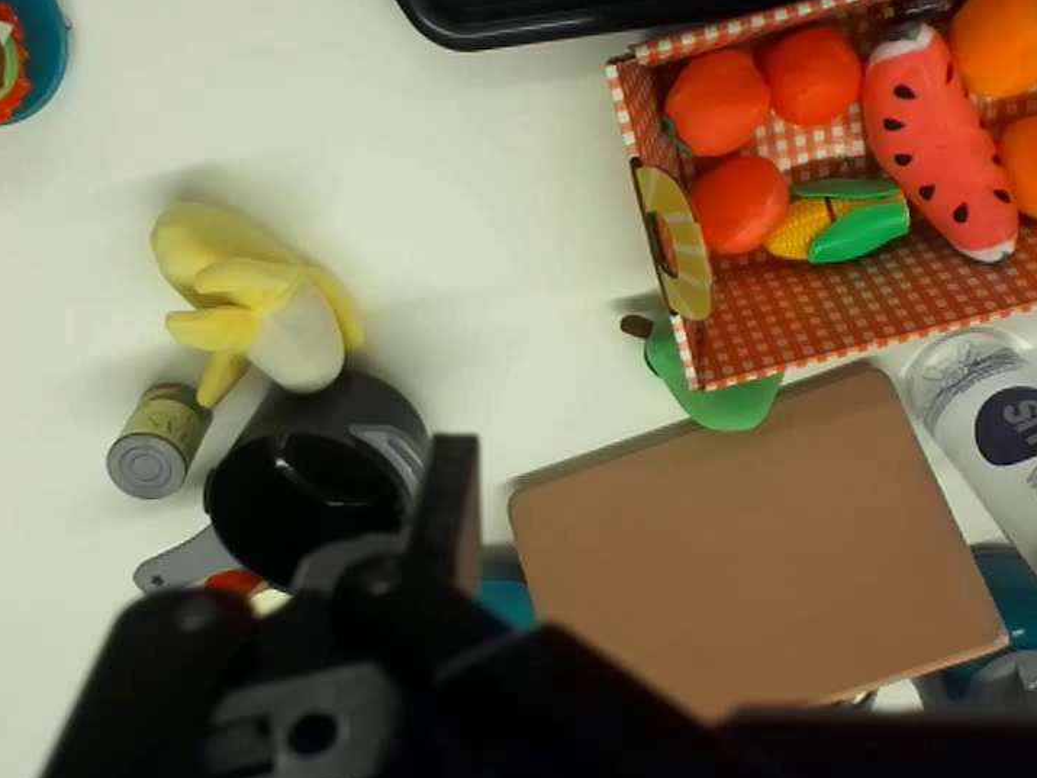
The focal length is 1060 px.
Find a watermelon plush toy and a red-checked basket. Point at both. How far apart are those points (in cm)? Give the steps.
Watermelon plush toy: at (937, 144), depth ~ 54.9 cm
Red-checked basket: at (899, 298), depth ~ 56.9 cm
Difference in the image plane ~ 8.0 cm
Depth difference = 56.9 - 54.9 = 2.0 cm
Total distance = sqrt(difference in the image plane**2 + depth difference**2) = sqrt(8.0**2 + 2.0**2) = 8.2 cm
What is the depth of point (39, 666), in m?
0.73
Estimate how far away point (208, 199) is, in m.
0.59
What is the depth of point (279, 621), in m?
0.12
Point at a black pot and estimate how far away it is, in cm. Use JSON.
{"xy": [318, 469], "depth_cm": 65.6}
